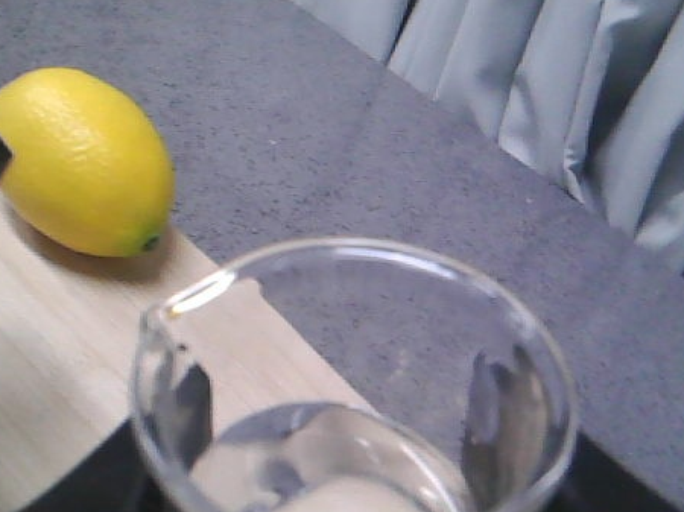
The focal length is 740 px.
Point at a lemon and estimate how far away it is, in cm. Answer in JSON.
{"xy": [87, 180], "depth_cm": 27.5}
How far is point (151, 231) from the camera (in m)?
0.29
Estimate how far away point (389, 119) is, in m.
0.57
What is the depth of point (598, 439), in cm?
37.2
